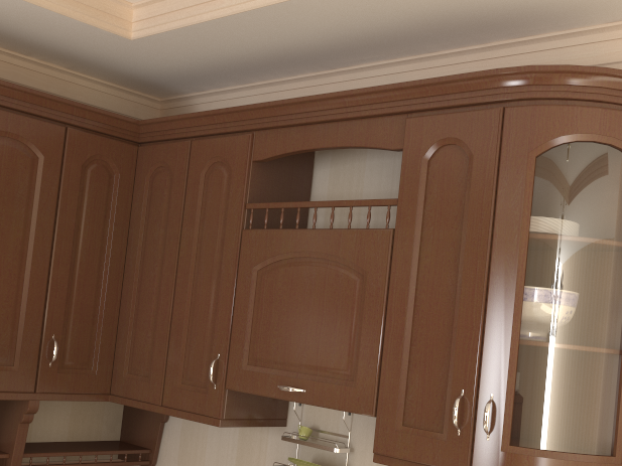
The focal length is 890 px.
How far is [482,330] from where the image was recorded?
7.20 feet

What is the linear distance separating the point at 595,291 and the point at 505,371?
0.93ft

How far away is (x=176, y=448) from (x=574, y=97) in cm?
200

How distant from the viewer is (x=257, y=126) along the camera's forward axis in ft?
9.33

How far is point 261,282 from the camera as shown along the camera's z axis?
274cm

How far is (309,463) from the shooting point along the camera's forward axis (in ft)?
8.84

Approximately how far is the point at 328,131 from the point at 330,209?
16.1 inches

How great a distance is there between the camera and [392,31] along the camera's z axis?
103 inches

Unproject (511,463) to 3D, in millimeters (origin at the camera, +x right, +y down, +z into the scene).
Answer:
(473, 545, 2098)

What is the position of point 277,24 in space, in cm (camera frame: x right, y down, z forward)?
(-10, -61, 264)

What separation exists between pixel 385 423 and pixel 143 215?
130 centimetres

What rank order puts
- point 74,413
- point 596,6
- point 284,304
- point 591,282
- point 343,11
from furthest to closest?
1. point 74,413
2. point 284,304
3. point 343,11
4. point 596,6
5. point 591,282

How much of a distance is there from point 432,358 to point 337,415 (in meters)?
0.66

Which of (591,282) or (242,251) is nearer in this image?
(591,282)

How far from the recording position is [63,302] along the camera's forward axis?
3.04 metres

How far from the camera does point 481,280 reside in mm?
2212

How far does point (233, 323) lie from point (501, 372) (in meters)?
0.96

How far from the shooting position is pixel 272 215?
2938 millimetres

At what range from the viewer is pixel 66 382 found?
3.05 m

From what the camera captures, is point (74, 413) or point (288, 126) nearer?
point (288, 126)

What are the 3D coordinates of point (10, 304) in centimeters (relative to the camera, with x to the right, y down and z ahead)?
(-99, 24, 290)

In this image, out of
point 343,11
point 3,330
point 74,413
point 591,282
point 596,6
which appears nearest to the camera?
point 591,282

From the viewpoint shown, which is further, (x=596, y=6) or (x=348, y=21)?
(x=348, y=21)
